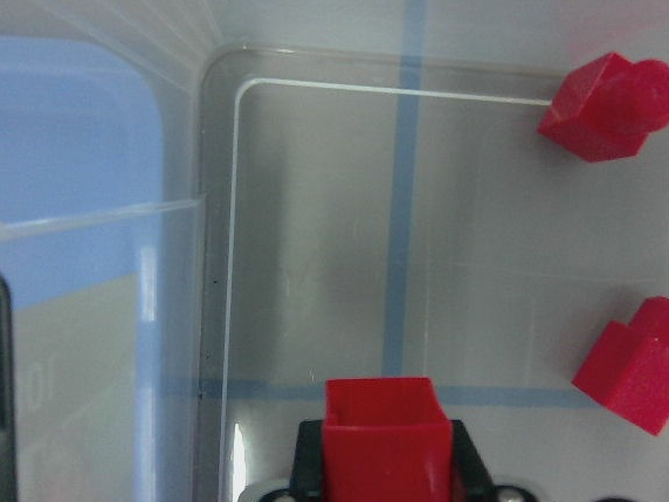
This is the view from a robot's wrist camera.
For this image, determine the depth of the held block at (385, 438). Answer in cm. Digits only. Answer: 12.9
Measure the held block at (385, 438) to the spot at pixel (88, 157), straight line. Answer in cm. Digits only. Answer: 19.3
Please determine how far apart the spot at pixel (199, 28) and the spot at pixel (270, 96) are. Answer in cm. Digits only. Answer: 4.1
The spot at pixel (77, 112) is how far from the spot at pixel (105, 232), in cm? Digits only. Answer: 5.4
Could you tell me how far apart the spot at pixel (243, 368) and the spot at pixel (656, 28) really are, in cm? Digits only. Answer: 25.0
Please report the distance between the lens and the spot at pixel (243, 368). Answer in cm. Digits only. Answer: 26.5
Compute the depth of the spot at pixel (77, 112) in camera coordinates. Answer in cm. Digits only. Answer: 24.2
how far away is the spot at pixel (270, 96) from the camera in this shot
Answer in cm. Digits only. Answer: 25.0
